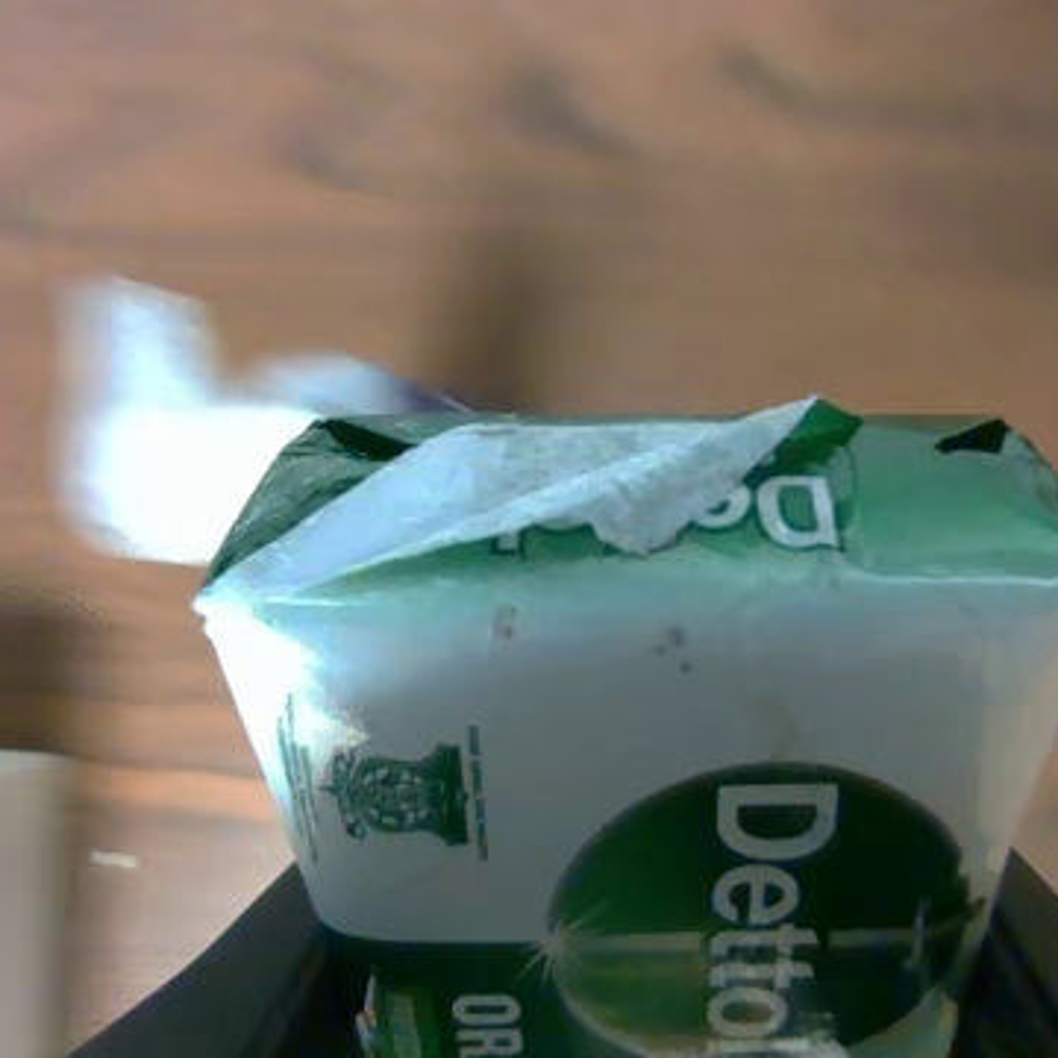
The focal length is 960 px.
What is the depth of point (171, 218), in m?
0.374
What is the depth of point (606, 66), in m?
0.355
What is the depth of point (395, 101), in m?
0.365
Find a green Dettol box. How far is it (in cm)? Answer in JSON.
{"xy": [653, 659], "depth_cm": 5.8}
